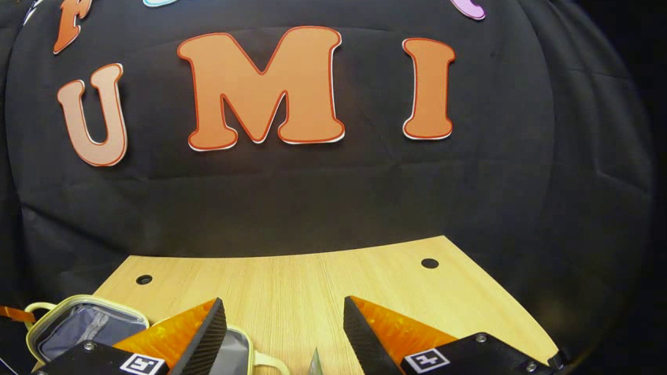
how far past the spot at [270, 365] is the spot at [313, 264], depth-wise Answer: 33.2 cm
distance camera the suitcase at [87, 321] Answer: 25.5 cm
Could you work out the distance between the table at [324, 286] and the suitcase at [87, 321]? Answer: 57.1 cm
